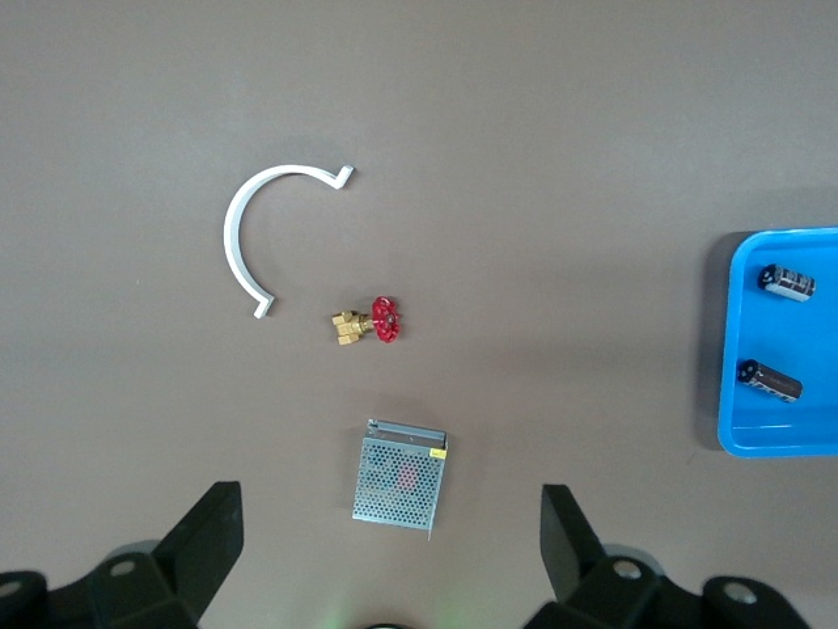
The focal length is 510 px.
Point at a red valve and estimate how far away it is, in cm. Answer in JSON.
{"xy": [385, 308], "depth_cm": 56.1}
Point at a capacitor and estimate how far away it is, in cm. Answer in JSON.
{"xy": [754, 374], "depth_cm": 57.3}
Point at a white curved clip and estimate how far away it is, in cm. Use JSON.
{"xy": [240, 202], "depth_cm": 55.9}
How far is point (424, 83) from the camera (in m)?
0.542
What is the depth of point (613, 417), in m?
0.618
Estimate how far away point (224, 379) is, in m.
0.623
